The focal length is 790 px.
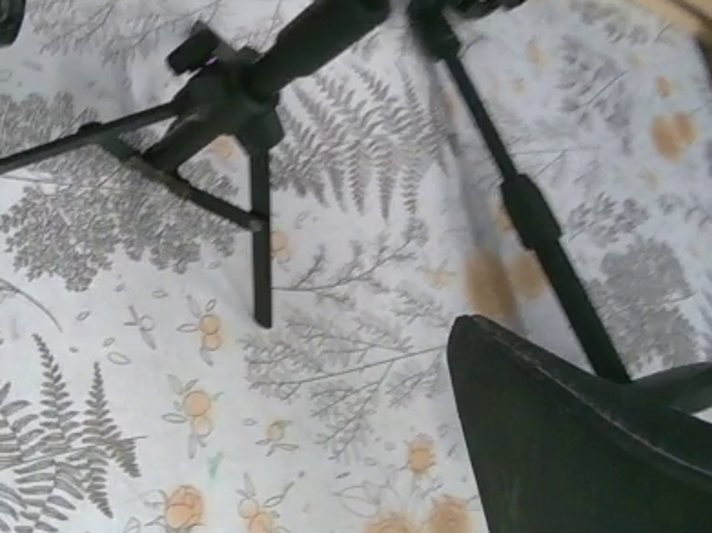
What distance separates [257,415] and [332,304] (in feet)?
0.244

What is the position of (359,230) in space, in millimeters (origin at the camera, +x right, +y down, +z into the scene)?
(0, -20, 431)

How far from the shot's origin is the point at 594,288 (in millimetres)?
558

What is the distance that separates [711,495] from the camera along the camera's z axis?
0.251 ft

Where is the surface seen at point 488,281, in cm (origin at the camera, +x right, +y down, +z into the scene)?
(7.7, 0.8, 49.0)

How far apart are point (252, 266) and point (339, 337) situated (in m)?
0.060

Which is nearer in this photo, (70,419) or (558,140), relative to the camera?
(70,419)

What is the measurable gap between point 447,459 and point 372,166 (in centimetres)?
16.4

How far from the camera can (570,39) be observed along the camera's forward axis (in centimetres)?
62.5

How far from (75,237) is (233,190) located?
0.089m

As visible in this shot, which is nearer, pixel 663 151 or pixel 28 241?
pixel 28 241

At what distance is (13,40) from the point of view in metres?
0.324

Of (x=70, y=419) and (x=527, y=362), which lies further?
(x=70, y=419)

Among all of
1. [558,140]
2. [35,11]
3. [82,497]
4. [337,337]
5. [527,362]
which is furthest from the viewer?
[558,140]

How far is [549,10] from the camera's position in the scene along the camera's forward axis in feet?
2.031

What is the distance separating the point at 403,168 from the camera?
0.467m

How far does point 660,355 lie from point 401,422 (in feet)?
0.833

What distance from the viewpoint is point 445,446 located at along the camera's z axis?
1.415 feet

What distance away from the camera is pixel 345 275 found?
41.6 centimetres

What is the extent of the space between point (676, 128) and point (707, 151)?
4.4 cm

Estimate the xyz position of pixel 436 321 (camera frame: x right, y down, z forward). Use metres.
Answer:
(0.043, 0.030, 0.452)

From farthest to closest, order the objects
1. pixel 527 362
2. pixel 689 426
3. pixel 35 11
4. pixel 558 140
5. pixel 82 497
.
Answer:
pixel 558 140, pixel 35 11, pixel 82 497, pixel 527 362, pixel 689 426

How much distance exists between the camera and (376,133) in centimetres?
45.9
